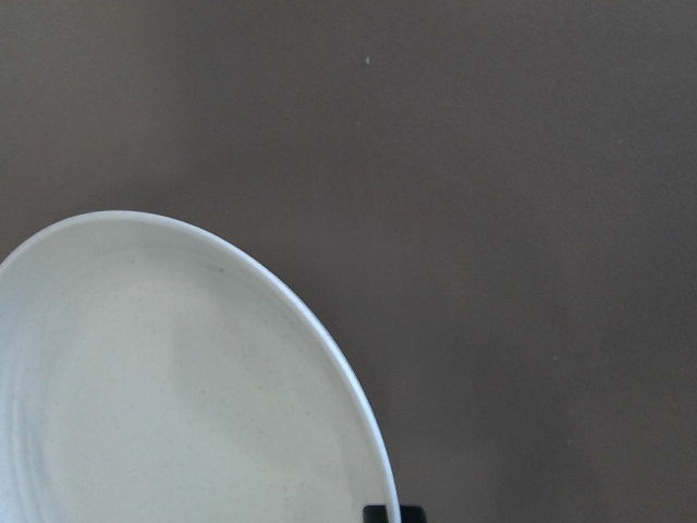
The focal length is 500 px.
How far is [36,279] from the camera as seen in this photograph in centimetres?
20.2

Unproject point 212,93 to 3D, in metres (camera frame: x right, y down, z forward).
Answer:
(-0.054, -0.066, 0.200)

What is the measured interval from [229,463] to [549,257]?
0.139 m

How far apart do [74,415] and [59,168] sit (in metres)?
0.110

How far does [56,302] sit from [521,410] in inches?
7.31

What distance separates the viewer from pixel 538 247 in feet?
0.548

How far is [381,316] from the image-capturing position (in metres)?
0.186

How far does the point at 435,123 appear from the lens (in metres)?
0.174

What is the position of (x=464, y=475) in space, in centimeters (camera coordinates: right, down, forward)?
(4.1, 7.7, 18.1)

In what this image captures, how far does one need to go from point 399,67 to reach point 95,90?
0.133 m

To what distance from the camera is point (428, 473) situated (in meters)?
0.185

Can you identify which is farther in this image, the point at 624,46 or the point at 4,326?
the point at 4,326

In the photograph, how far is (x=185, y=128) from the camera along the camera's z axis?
0.205 m

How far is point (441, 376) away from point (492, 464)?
3.5cm

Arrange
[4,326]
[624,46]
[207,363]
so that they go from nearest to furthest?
1. [624,46]
2. [207,363]
3. [4,326]

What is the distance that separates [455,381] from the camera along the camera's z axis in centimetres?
17.9

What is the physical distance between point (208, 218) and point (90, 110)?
7.4 centimetres

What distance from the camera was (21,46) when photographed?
227mm

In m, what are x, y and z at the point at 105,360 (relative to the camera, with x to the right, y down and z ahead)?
(-0.102, 0.042, 0.209)

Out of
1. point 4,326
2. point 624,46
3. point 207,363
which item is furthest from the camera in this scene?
point 4,326

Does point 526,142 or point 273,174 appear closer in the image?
point 526,142

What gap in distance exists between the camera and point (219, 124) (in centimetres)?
20.0

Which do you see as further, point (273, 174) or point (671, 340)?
point (273, 174)
